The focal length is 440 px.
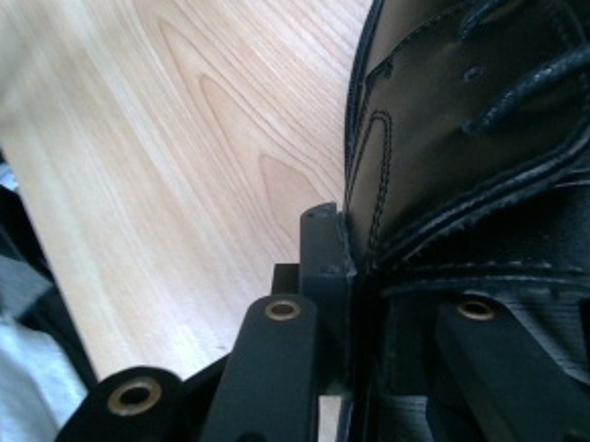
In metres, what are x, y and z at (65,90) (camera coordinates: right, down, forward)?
(-0.134, -0.077, 0.263)

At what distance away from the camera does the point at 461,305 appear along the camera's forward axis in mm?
75

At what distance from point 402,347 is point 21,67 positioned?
304mm

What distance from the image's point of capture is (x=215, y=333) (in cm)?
19.4

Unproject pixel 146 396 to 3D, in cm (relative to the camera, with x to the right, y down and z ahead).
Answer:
(-2.0, 2.4, 6.2)

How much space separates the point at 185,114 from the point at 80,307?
111 millimetres

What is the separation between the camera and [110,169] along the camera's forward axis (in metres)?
0.237

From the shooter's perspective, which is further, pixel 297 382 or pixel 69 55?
pixel 69 55

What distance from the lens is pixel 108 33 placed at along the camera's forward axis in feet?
0.851

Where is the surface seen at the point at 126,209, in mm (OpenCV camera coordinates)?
(-85, -6, 227)

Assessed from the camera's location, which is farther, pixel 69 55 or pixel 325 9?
pixel 69 55

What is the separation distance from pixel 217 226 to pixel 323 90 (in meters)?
0.078

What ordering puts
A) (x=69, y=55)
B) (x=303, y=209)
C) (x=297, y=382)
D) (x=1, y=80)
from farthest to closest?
1. (x=1, y=80)
2. (x=69, y=55)
3. (x=303, y=209)
4. (x=297, y=382)

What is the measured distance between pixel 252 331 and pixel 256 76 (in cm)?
16.8

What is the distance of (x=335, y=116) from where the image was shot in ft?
0.630

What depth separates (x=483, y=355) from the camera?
0.203 ft

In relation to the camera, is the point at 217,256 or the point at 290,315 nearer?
the point at 290,315

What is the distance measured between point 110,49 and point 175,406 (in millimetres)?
249

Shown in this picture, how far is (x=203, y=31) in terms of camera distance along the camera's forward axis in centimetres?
23.1

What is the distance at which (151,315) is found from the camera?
0.686 feet

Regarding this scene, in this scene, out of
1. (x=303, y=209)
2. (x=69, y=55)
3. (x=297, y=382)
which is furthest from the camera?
(x=69, y=55)

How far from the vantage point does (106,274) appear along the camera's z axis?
0.225 meters

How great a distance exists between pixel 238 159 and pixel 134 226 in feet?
0.210
